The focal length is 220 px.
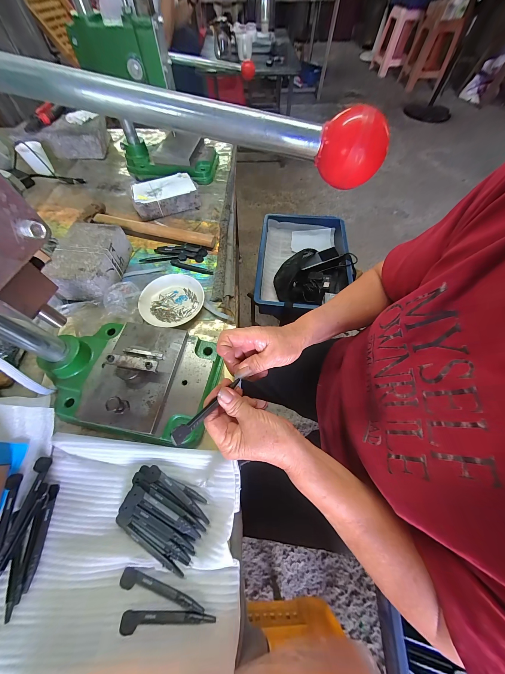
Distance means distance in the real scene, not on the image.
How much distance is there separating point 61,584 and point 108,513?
71 millimetres

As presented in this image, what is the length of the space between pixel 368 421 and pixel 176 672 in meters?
0.313

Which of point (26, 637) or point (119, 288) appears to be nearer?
point (26, 637)

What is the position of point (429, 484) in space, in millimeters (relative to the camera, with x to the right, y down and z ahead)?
(145, 120, 181)

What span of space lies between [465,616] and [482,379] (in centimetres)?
17.3

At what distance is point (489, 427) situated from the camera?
0.522 feet

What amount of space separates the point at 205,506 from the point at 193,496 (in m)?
0.020

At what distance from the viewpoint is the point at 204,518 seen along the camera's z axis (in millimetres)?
269

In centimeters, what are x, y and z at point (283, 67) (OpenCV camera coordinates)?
(15.1, -131.4, 108.3)

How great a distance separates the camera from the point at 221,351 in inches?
10.13

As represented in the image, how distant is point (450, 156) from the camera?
1.411m

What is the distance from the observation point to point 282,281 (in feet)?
2.256

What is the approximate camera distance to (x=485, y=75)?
5.004 feet

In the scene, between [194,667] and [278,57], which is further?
[278,57]

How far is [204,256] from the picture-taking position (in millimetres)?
483

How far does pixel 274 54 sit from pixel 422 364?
168.6cm

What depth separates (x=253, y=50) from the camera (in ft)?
3.634

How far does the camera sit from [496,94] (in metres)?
1.531

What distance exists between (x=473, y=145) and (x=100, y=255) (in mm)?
2229

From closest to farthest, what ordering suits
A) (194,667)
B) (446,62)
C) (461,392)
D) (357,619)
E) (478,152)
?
(461,392) < (194,667) < (357,619) < (478,152) < (446,62)

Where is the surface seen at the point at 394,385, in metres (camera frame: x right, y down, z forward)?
(0.149, 0.051, 0.232)

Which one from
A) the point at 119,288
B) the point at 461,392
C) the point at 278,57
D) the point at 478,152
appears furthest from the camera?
the point at 478,152

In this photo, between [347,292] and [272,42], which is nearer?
[347,292]
